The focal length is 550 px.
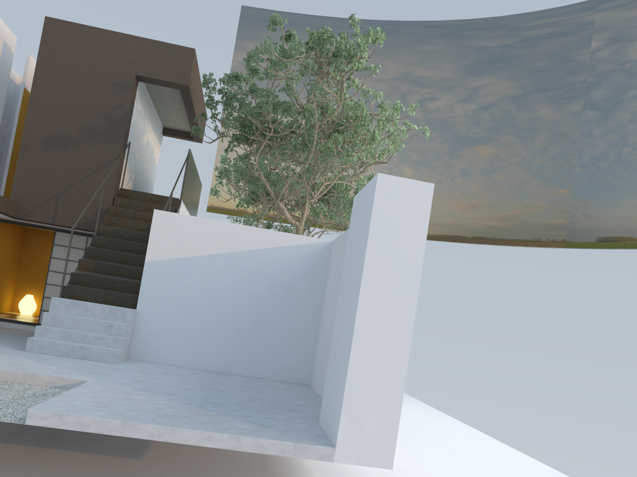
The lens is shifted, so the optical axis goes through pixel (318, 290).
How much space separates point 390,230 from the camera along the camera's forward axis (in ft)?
14.7

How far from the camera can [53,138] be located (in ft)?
32.9

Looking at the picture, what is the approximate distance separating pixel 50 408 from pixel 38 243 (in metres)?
10.4

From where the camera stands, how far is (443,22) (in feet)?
71.7

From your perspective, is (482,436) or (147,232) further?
(482,436)

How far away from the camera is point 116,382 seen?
19.1ft

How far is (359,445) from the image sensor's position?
438 centimetres

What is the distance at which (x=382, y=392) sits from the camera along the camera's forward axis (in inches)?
174

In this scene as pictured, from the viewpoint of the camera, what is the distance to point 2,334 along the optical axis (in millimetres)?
8682

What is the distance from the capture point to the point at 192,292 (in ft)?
26.9

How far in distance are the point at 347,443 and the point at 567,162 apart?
17.7 meters

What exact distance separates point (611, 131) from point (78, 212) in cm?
1667

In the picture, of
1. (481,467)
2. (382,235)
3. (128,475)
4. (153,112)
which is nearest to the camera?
(382,235)

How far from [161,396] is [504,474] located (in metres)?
5.07

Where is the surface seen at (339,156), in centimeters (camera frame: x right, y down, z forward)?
(36, -234, 957)

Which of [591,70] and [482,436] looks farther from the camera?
[591,70]

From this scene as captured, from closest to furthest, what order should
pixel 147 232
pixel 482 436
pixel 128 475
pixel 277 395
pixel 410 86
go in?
pixel 128 475 < pixel 277 395 < pixel 147 232 < pixel 482 436 < pixel 410 86

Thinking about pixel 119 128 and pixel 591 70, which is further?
pixel 591 70

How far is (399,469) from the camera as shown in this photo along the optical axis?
712 cm

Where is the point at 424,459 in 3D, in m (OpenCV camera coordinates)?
(1.53, 2.45, 7.94)

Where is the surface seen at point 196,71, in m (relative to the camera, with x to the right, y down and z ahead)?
(-2.46, -4.40, 11.04)

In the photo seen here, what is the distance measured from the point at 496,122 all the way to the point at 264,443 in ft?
63.3

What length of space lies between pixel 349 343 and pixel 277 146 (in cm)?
727
